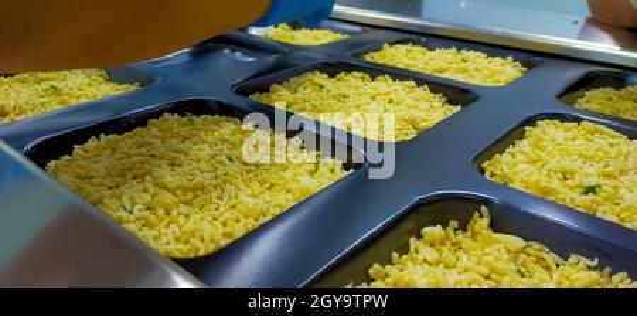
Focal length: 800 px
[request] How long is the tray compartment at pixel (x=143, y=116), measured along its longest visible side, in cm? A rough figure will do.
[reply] Approximately 18 centimeters.
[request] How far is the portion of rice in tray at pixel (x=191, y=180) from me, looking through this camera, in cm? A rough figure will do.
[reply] 40 centimeters.
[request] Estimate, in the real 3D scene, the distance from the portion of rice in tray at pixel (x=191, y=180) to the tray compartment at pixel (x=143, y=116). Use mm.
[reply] 89 millimeters or so.
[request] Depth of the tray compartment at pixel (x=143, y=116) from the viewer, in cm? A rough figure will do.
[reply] The camera is 47 centimeters from the tray compartment at pixel (x=143, y=116).
